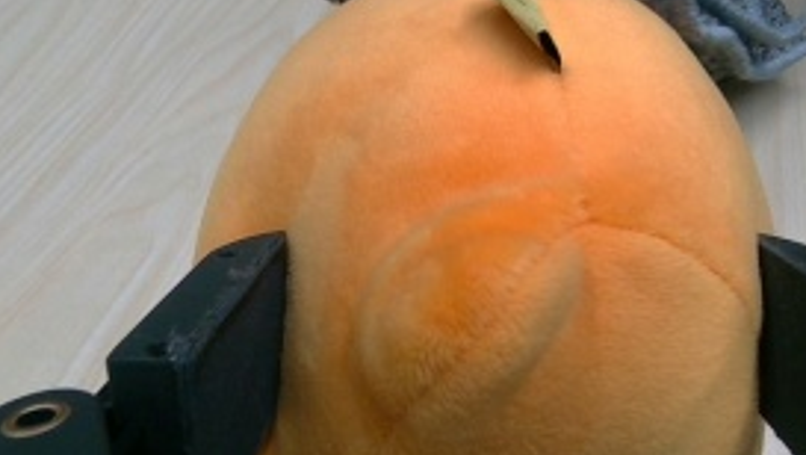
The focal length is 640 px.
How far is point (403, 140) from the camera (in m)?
0.082
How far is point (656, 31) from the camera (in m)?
0.092
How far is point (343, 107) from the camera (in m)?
0.087
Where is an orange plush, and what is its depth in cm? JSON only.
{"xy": [512, 202], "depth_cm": 7.6}
